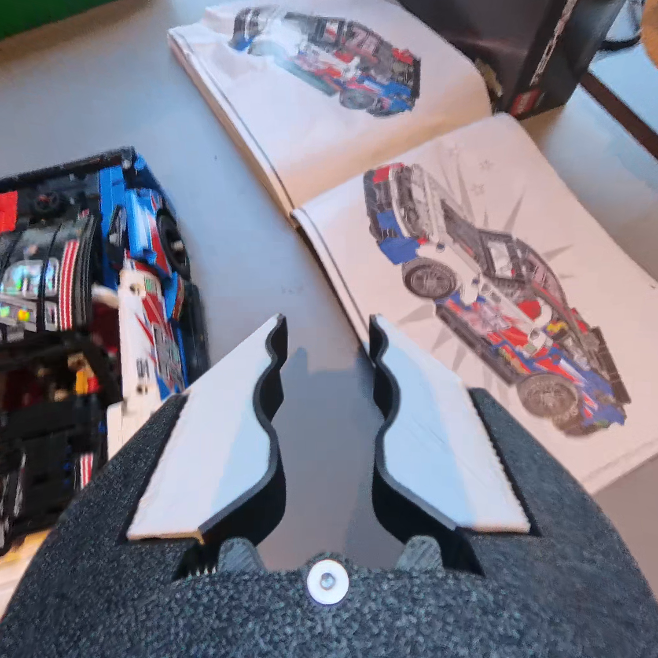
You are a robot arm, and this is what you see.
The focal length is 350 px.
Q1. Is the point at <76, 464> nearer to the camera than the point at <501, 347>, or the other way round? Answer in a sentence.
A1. The point at <76, 464> is the nearer one.

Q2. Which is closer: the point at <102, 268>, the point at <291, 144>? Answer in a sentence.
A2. The point at <102, 268> is closer.

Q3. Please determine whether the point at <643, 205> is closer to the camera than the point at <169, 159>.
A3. yes

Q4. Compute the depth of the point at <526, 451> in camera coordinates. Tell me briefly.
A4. Approximately 76 mm.

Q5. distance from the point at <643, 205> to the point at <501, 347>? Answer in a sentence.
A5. That's roughly 168 mm.

